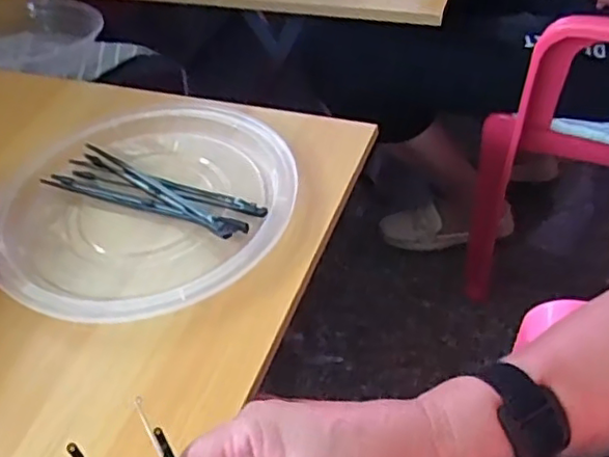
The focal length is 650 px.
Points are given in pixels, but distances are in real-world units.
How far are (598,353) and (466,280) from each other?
761mm

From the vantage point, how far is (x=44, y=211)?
20.54 inches

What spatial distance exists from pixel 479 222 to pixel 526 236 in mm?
147

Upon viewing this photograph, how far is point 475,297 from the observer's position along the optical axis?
1064 mm

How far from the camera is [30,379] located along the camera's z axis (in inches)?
16.45

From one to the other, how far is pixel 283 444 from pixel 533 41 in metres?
0.669

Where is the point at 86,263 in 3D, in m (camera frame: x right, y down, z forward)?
(-0.159, 0.025, 0.476)

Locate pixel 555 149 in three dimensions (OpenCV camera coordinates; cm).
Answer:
(33.8, -10.7, 88.0)

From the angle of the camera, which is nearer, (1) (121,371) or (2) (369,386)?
(1) (121,371)

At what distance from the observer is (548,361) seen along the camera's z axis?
0.339 metres

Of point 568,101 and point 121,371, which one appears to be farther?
point 568,101

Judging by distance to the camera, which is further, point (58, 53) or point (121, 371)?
point (58, 53)

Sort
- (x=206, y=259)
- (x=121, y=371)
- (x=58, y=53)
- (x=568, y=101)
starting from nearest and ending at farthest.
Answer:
1. (x=121, y=371)
2. (x=206, y=259)
3. (x=58, y=53)
4. (x=568, y=101)

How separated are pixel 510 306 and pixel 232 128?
2.165 feet

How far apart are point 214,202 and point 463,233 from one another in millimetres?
708

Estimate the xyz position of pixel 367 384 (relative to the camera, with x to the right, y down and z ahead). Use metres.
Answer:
(0.095, 0.234, 0.981)

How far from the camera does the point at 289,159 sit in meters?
0.518

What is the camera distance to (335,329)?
105.5 cm

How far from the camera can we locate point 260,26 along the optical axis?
42.57 inches

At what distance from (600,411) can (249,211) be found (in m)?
0.271

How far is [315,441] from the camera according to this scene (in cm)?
28.8

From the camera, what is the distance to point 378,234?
1181mm

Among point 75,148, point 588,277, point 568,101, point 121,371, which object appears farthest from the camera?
point 588,277
